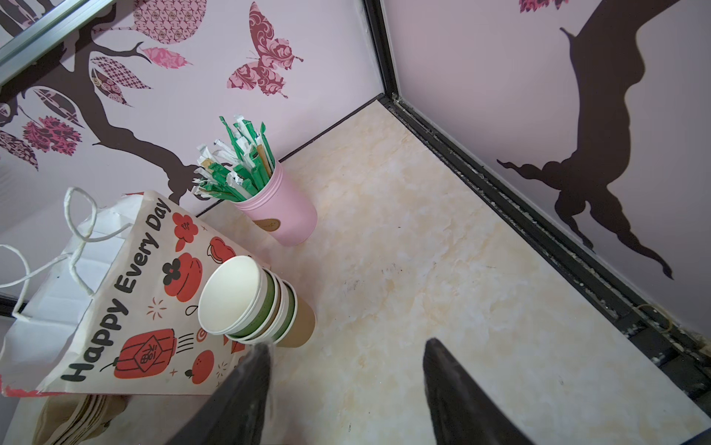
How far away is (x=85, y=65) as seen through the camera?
0.477m

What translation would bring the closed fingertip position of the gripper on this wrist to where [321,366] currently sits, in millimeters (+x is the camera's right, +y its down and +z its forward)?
(-35, 172, 287)

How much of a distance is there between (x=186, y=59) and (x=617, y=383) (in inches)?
32.66

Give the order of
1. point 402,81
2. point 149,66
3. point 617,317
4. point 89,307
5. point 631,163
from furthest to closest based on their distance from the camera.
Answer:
point 402,81 > point 149,66 > point 617,317 > point 631,163 > point 89,307

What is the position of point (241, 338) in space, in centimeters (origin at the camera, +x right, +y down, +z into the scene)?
(-12.4, 14.3, 29.8)

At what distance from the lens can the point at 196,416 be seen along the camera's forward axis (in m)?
0.062

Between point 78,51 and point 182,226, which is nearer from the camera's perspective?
point 182,226

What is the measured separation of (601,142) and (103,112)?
2.790 ft

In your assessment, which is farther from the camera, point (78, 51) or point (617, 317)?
point (78, 51)

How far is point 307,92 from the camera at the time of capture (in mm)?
663

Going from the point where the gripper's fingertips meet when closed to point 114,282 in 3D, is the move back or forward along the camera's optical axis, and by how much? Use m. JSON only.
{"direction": "forward", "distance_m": 0.157}

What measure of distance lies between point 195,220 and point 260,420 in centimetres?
34.3

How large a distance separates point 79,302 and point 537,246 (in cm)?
63.3

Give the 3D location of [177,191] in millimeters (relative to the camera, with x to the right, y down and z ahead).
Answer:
(-470, -50, 700)

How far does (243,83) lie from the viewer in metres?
0.599

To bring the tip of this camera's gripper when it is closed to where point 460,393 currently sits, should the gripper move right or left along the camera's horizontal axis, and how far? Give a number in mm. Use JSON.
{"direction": "right", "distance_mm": 32}

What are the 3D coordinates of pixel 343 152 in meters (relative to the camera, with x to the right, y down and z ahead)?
(-0.005, -0.135, 0.619)

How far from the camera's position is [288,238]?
0.498 meters

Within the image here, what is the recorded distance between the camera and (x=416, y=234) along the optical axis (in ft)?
1.425

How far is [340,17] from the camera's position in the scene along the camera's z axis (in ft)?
1.931

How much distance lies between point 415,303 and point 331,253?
6.97 inches

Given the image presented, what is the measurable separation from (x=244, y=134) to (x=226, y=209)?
0.319 meters

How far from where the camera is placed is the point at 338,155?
62.0cm

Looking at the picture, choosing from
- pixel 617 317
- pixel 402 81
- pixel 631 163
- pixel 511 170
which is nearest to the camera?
pixel 631 163

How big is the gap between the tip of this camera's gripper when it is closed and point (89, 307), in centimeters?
27.7

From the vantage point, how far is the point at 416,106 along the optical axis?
2.181 ft

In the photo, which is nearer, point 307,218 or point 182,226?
point 182,226
